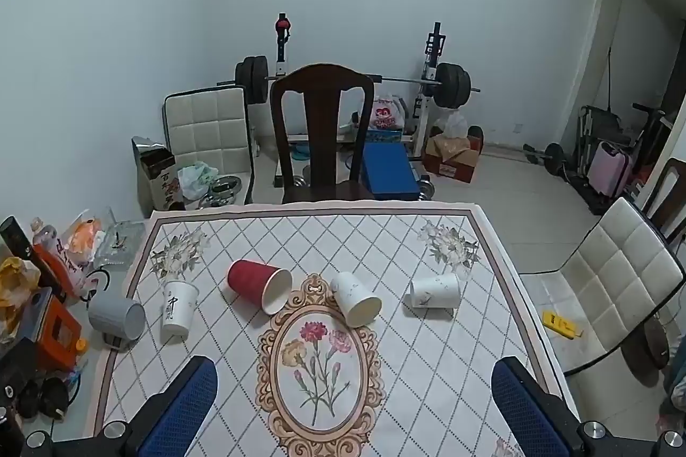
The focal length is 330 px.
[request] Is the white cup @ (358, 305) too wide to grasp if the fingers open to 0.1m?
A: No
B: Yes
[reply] A
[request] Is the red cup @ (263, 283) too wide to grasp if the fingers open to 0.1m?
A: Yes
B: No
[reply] B
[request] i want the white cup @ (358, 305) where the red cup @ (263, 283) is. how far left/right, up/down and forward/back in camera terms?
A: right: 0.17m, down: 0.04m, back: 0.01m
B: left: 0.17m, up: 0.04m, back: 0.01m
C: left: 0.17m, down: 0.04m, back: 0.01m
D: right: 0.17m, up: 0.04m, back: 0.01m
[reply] B
